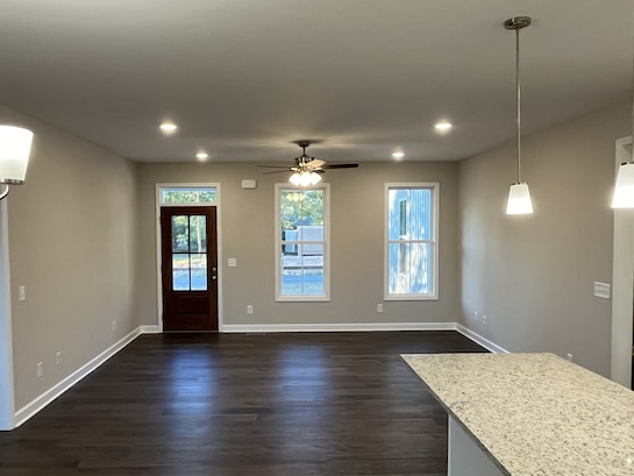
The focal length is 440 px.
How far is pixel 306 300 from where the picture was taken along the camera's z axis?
22.9ft

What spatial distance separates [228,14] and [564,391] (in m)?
2.33

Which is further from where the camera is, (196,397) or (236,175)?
(236,175)

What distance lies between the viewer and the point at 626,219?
3.73 metres

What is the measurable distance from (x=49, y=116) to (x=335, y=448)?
3.67m

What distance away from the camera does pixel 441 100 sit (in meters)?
3.63

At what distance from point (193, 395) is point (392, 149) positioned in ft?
12.7

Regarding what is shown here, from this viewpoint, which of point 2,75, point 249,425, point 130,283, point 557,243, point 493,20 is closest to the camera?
point 493,20

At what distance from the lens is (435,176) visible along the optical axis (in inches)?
278

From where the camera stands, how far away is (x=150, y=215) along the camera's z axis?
22.2 ft

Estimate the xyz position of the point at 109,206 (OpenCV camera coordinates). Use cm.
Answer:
(-268, -40, 556)

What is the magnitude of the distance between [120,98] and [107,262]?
279cm

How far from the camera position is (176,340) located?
6356 millimetres

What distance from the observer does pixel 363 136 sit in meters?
4.99

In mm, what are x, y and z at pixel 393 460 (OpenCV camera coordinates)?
(535, 1556, 3058)

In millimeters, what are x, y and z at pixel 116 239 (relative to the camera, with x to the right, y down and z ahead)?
(-2702, 17, 5800)

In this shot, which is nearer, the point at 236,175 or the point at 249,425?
the point at 249,425

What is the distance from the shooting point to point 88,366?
15.9ft

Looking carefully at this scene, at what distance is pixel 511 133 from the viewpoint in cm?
495

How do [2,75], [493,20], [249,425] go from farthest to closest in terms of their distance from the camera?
[249,425] → [2,75] → [493,20]

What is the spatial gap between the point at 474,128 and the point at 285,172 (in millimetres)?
2997

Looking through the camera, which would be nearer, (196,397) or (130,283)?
(196,397)

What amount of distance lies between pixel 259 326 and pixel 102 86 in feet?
15.2
